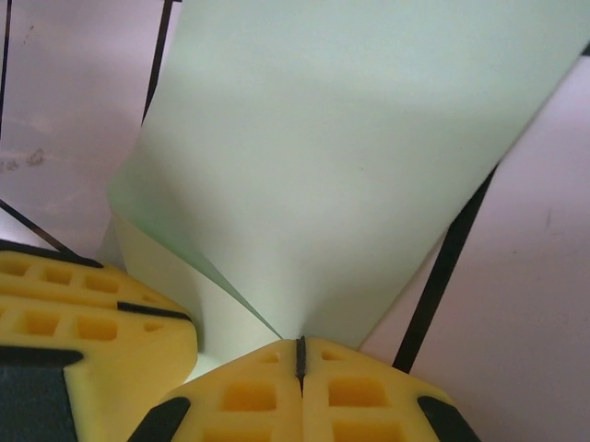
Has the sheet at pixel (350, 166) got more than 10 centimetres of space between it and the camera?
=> nope
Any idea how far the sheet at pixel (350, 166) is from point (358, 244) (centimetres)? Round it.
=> about 2 centimetres
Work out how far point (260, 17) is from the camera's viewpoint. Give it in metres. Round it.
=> about 0.09 metres
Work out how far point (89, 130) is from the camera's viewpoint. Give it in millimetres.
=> about 135 millimetres
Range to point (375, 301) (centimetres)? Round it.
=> about 8 centimetres
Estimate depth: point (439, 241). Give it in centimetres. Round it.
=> about 8 centimetres
